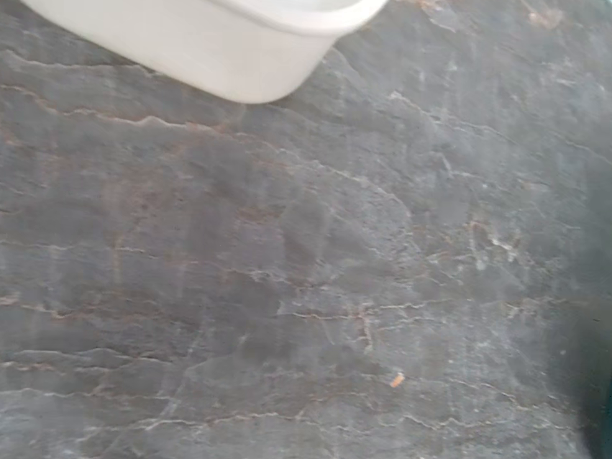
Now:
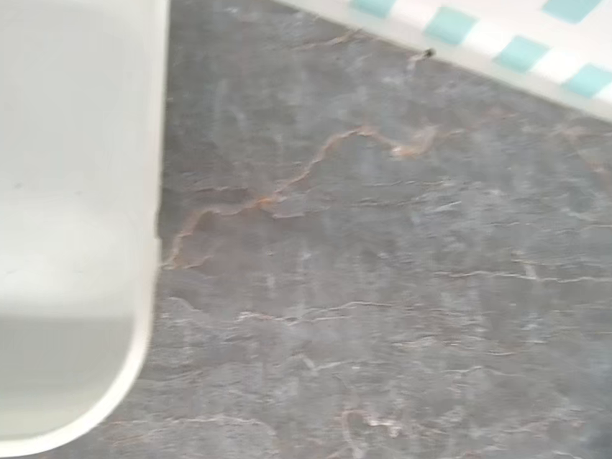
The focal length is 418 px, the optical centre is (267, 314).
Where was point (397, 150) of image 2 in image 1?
[533, 16]
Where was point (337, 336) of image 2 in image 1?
[472, 151]
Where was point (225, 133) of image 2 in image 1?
out of view
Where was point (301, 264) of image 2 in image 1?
[448, 73]
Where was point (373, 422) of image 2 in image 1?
[494, 241]
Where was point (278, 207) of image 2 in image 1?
[434, 14]
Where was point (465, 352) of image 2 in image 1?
[570, 210]
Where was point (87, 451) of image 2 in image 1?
[230, 158]
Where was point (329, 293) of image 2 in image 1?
[469, 110]
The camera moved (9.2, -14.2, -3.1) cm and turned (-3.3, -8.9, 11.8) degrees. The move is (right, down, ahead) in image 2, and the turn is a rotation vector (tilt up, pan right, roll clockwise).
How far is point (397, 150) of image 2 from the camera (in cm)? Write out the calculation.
Same point in image 1: (533, 16)
Lens distortion: small, but non-square pixels can throw off triangulation
Estimated depth ~ 27.3 cm
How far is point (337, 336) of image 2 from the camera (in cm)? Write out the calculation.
Same point in image 1: (472, 151)
Lens distortion: small, but non-square pixels can throw off triangulation
Estimated depth ~ 24.9 cm
